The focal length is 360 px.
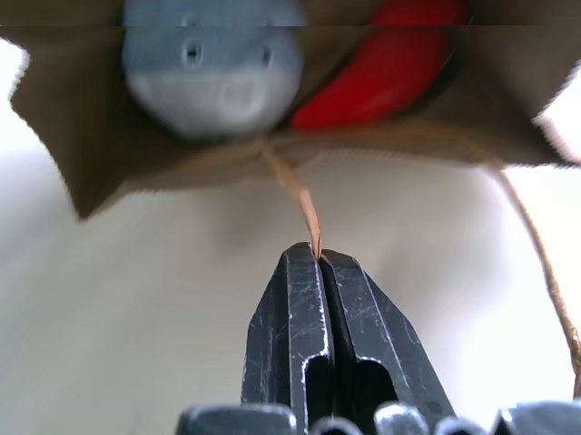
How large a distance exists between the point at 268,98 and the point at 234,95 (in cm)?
1.2

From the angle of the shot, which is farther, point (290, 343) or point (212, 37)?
point (212, 37)

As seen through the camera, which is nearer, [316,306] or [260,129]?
[316,306]

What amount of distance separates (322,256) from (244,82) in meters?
0.071

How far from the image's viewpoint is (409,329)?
6.6cm

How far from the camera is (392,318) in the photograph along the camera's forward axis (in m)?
0.068

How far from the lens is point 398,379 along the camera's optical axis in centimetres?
5.6

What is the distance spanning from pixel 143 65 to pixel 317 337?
0.107m

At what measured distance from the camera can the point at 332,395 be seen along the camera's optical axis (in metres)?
0.061

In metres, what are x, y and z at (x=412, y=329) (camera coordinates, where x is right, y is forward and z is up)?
(0.024, 0.066, -0.021)

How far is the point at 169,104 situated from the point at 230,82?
0.075 ft

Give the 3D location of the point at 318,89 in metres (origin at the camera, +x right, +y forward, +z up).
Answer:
(0.012, 0.134, 0.048)

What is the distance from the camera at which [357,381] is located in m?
0.061

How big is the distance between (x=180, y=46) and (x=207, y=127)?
28mm

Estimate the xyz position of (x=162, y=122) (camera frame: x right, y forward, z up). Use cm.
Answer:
(-4.5, 13.0, 3.4)

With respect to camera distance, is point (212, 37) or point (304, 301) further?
point (212, 37)

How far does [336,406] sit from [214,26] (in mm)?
120

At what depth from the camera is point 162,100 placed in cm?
12.4

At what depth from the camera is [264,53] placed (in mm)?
121

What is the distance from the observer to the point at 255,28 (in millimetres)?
123

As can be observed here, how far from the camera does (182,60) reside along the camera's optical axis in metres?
0.121
